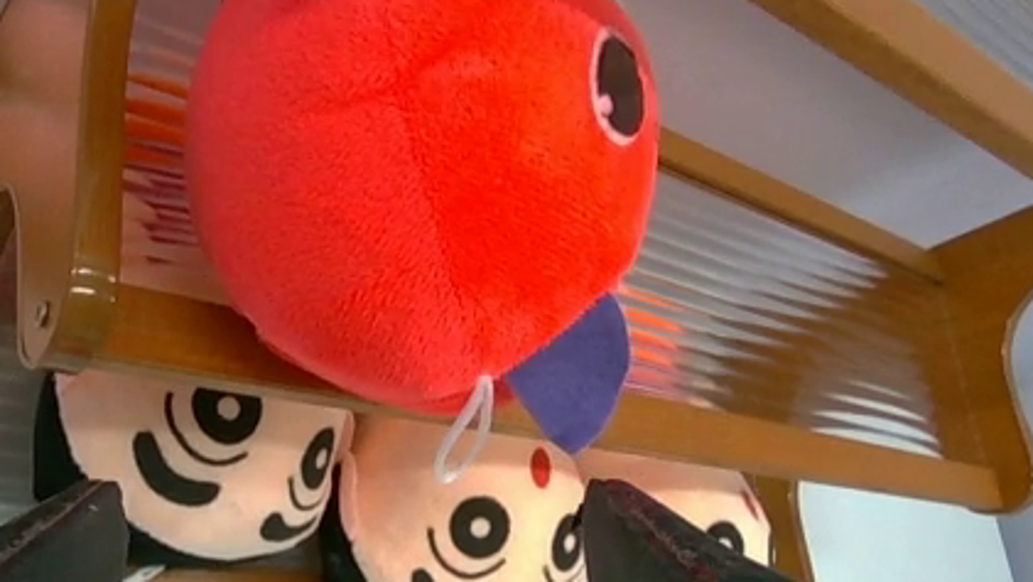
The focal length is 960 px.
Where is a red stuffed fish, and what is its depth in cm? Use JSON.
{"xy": [423, 128], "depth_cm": 17.3}
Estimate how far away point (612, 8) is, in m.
0.19
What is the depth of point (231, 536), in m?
0.30
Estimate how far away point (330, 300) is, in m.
0.19
